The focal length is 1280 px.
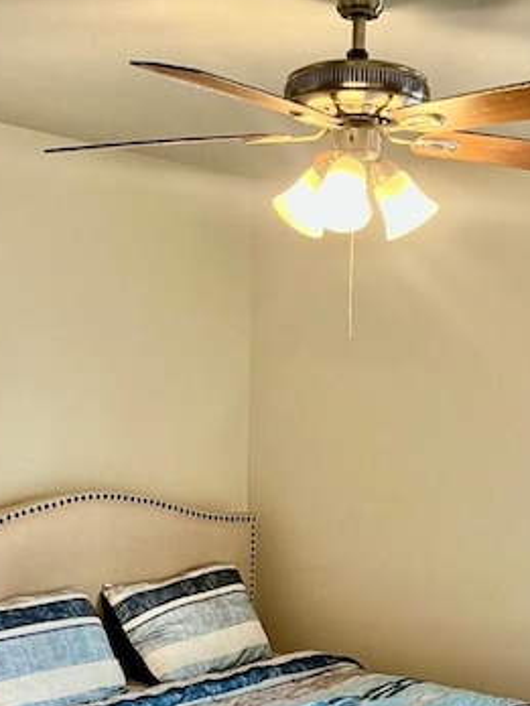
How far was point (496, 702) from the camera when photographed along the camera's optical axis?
4.01 metres

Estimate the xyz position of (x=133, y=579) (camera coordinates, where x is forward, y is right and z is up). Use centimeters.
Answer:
(460, -48, -82)

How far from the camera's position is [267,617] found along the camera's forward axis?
516cm

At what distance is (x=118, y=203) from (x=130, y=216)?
2.8 inches

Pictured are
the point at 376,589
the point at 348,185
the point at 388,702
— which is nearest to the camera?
the point at 348,185

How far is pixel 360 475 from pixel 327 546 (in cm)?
33

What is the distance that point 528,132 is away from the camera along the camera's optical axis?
13.3ft

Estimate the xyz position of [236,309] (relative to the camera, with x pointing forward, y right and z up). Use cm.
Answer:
(526, -11, 17)

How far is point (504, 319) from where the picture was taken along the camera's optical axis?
14.9ft

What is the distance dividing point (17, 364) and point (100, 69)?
1.24 metres

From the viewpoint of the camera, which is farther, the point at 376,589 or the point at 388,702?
the point at 376,589

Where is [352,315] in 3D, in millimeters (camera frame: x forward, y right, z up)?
(4959, 336, 138)

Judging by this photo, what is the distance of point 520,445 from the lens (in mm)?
4439

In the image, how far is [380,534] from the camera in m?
4.81

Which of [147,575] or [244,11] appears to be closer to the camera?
[244,11]

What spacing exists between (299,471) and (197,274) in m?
0.87

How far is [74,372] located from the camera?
463 cm

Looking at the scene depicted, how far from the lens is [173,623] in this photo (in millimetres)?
4361

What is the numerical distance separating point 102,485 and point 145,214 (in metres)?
1.02

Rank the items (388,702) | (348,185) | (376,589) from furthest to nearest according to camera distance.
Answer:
(376,589)
(388,702)
(348,185)

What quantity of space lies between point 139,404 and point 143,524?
470 millimetres

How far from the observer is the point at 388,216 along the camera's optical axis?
298 cm

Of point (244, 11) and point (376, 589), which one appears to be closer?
point (244, 11)
